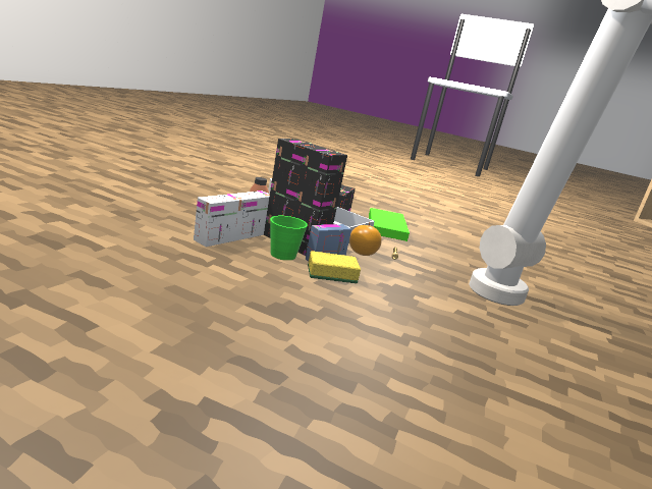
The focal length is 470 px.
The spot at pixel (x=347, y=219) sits 1.255 m from the camera.
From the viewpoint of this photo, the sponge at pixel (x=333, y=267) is 0.905 m away.
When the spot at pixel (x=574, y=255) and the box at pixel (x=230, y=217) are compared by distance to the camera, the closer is the box at pixel (x=230, y=217).
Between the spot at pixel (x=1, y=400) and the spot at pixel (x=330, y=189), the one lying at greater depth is the spot at pixel (x=330, y=189).
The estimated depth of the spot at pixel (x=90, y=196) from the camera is 1.106 m.
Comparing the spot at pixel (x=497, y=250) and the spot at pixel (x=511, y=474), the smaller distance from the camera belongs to the spot at pixel (x=511, y=474).
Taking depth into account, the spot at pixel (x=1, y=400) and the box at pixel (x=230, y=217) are 0.559 m apart.
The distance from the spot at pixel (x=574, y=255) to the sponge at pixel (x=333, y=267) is 0.915 m.
